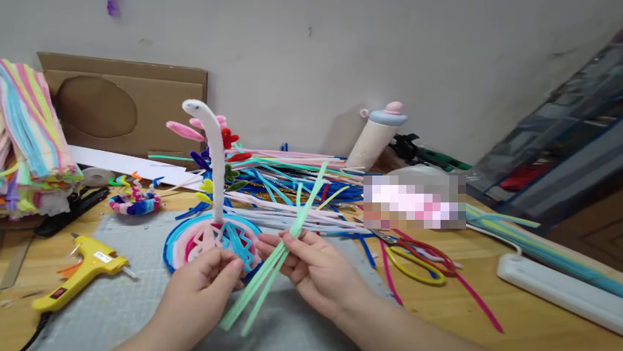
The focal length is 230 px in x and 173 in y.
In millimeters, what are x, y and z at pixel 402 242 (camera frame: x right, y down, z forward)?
(154, 161, 472)

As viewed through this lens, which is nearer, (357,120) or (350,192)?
(350,192)

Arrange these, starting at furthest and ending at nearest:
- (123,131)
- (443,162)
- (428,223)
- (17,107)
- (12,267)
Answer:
(443,162) → (428,223) → (123,131) → (17,107) → (12,267)

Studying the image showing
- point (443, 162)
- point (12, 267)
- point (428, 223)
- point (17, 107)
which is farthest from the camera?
point (443, 162)

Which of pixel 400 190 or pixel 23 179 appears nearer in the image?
pixel 23 179

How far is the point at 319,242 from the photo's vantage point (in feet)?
0.977

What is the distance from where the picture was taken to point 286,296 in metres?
0.315

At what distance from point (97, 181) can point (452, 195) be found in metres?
0.724

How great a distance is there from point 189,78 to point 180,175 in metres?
0.265

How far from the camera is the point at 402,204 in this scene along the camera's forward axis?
559mm

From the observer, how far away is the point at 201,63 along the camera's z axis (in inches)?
20.56

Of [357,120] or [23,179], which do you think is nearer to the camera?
[23,179]

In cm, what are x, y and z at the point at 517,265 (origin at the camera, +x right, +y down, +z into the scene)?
(31.4, 19.1, 47.3)

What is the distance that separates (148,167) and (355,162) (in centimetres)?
53.9

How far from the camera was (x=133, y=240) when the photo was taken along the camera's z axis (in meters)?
0.314

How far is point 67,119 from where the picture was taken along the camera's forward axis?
0.363 metres

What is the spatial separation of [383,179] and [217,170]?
39.1cm

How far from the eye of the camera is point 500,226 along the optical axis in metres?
0.542

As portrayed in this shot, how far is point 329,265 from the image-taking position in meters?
0.255

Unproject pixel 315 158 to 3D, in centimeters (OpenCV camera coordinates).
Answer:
(0.4, -5.4, 60.5)

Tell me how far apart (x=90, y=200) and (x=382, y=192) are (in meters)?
0.610

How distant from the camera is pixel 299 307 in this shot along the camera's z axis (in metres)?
0.305

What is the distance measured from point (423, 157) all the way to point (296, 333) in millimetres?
571
